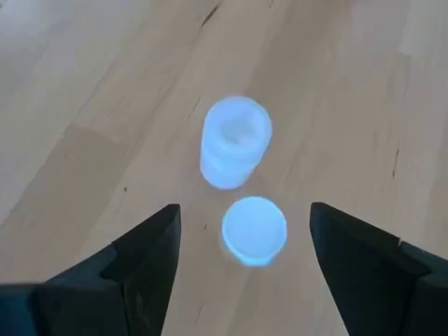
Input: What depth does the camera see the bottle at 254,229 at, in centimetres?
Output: about 12.0 centimetres
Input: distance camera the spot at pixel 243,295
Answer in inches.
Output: about 6.8 inches
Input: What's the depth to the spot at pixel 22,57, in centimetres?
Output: about 20.7 centimetres
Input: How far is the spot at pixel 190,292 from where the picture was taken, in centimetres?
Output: about 17.0 centimetres
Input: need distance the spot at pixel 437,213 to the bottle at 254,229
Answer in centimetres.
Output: about 14.9 centimetres
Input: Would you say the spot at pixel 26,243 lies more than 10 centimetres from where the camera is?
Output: yes
